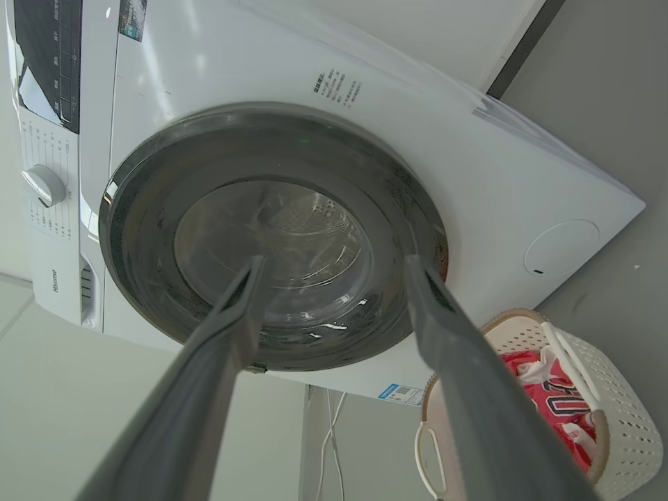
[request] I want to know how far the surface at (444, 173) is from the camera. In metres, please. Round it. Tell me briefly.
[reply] The distance between the lens and the surface at (444, 173) is 0.44 metres.
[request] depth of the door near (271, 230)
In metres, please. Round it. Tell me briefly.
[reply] The depth of the door near (271, 230) is 0.55 metres.
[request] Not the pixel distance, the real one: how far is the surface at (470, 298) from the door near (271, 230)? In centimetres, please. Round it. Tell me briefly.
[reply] The estimated distance from the door near (271, 230) to the surface at (470, 298) is 35 centimetres.
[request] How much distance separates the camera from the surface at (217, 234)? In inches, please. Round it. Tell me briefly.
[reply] The estimated depth of the surface at (217, 234) from the camera is 21 inches.
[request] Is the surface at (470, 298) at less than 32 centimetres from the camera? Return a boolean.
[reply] False
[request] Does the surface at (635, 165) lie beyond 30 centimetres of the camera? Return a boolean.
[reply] True
